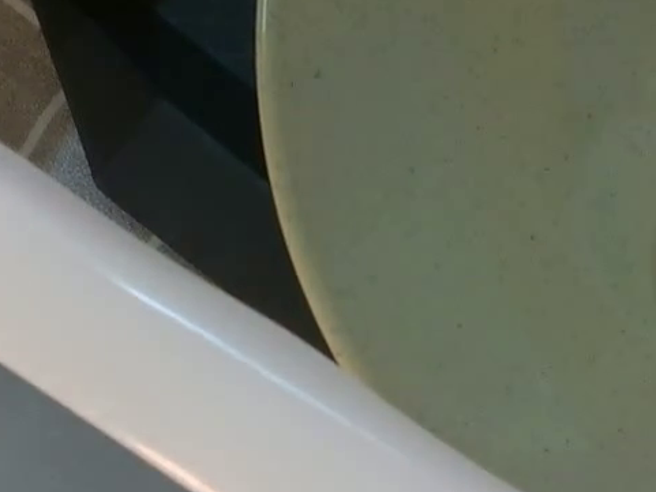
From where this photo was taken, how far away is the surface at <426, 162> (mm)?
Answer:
237 mm.
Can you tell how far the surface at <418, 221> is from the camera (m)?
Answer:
0.23 m.
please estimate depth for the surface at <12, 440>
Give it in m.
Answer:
0.31 m.
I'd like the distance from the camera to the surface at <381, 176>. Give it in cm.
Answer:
23 cm.
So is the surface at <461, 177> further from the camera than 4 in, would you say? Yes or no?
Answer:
Yes.
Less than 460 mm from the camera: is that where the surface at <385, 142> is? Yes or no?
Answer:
Yes.
